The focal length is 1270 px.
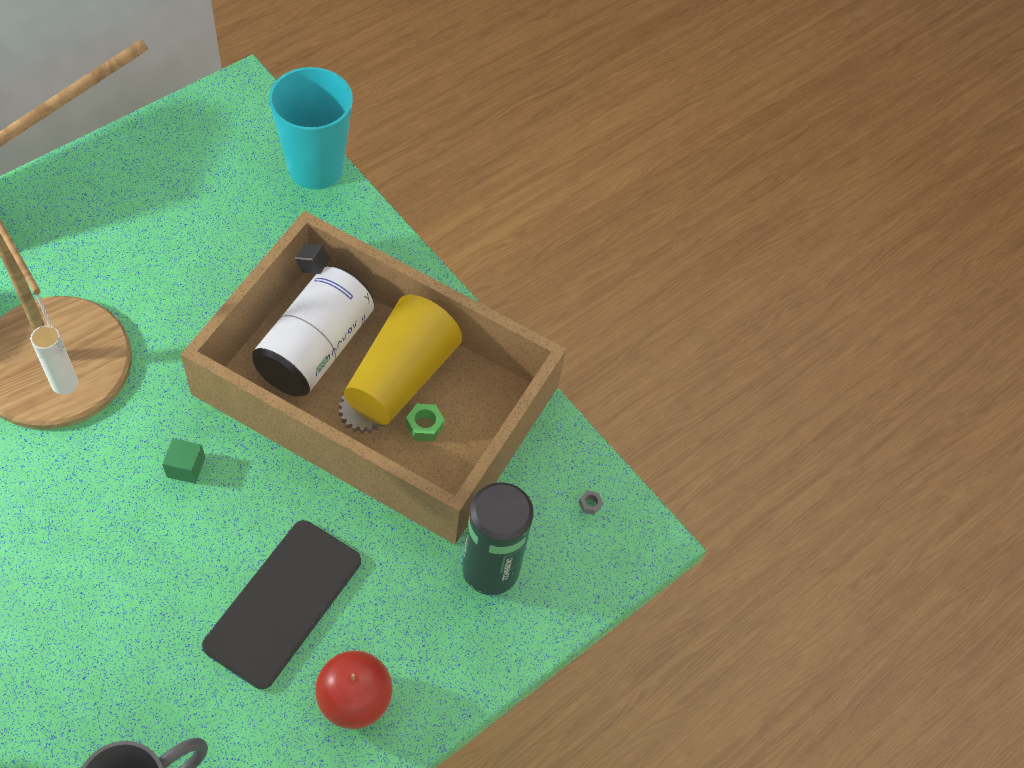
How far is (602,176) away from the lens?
2.439m

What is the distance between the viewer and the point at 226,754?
1.067 metres

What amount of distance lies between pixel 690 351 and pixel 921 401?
417 mm

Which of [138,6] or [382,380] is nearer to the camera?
[382,380]

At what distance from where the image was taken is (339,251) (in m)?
1.269

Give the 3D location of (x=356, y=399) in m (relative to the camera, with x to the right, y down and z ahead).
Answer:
(-0.147, 0.015, 1.200)

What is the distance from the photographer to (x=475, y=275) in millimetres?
2296

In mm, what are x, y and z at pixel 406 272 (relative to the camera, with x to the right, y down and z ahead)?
(-103, -109, 1239)

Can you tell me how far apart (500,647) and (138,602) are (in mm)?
324

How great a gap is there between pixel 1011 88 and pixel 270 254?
1.975 meters

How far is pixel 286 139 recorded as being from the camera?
1.304m

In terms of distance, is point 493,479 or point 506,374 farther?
point 506,374

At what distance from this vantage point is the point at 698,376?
7.313ft

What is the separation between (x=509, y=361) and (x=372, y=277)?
16.2 cm

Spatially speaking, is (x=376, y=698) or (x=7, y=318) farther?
(x=7, y=318)

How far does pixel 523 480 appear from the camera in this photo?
1.220 meters

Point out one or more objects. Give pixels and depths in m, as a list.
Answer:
- cube (312, 258): 1.232 m
- nut (590, 508): 1.200 m

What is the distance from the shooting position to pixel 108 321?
4.109 ft
